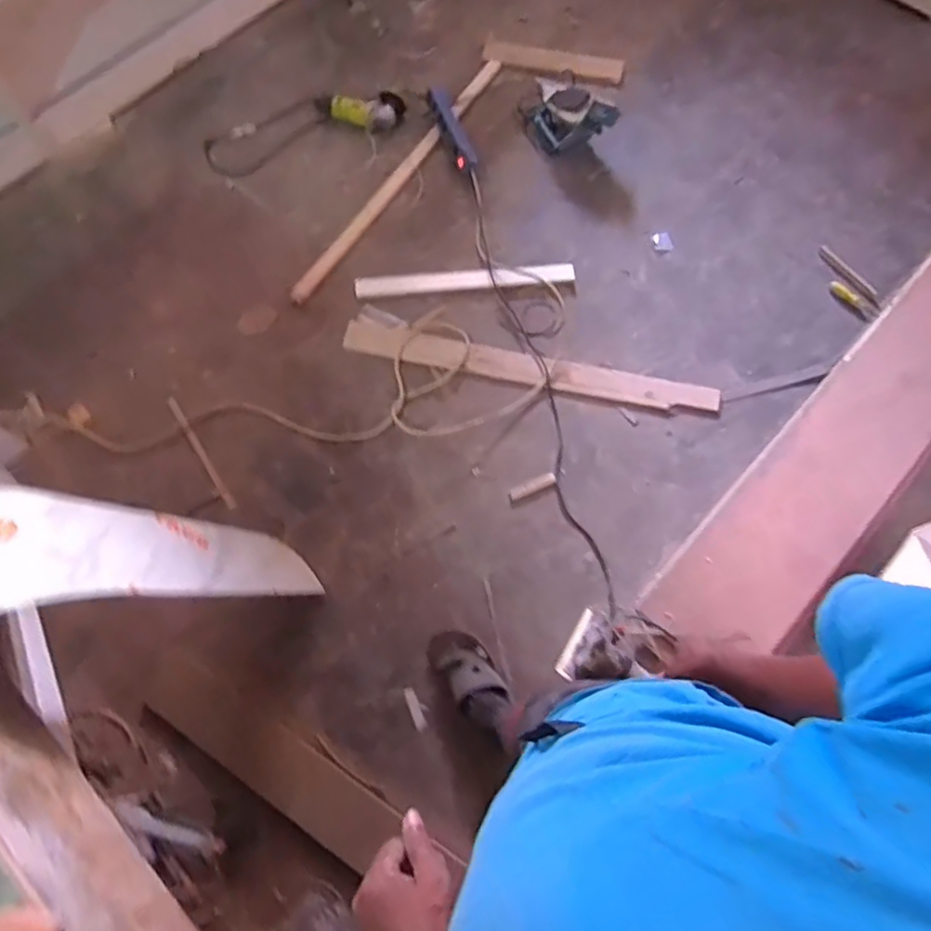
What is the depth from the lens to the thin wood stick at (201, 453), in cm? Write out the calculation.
Opposite edges: (167, 399), (231, 510)
Real size across the line of sight ~ 31.9 cm
Size in pixels = sqrt((231 - 167)**2 + (510 - 399)**2) = 128 px
Focal length ~ 640 px
Depth = focal length * real size / size in pixels = 640 * 31.9 / 128 = 159.5 cm
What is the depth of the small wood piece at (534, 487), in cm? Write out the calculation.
Opposite edges: (508, 498), (556, 478)
Real size across the line of sight ~ 12.6 cm
Size in pixels = sqrt((556 - 508)**2 + (498 - 478)**2) = 52 px
Depth = focal length * real size / size in pixels = 640 * 12.6 / 52 = 155.1 cm
